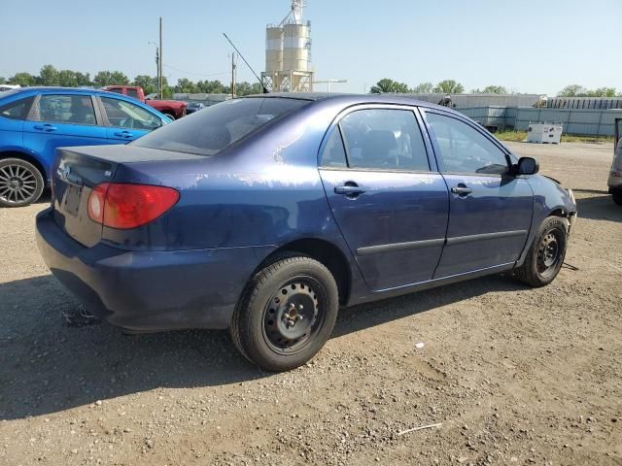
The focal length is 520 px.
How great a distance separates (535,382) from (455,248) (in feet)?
3.53

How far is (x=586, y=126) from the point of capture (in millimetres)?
39781

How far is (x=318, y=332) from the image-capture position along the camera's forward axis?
322 cm

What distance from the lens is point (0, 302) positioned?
12.7ft

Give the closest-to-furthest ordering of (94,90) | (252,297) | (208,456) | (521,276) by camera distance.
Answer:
(208,456) → (252,297) → (521,276) → (94,90)

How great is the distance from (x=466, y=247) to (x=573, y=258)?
2.75 m

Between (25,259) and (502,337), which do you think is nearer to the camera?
(502,337)

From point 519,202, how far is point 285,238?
2.36 meters

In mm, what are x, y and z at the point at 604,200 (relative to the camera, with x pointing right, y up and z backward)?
(5860, 649, -10336)

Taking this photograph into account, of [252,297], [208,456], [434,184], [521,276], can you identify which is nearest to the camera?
[208,456]

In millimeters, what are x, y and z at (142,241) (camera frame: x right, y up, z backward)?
(-811, -40, -2494)

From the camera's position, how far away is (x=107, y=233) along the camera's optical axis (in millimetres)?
2566

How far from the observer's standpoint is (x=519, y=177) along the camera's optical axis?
4352mm

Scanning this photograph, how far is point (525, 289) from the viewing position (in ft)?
15.9

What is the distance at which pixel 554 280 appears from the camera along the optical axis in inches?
202

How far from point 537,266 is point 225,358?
122 inches

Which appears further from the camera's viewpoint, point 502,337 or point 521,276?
point 521,276

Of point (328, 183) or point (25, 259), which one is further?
point (25, 259)

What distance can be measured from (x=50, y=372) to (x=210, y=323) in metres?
1.02

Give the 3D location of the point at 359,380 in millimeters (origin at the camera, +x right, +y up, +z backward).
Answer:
(287, -878, -3092)

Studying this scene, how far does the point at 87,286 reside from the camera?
260 centimetres

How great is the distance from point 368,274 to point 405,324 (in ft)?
2.55

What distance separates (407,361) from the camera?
11.0ft
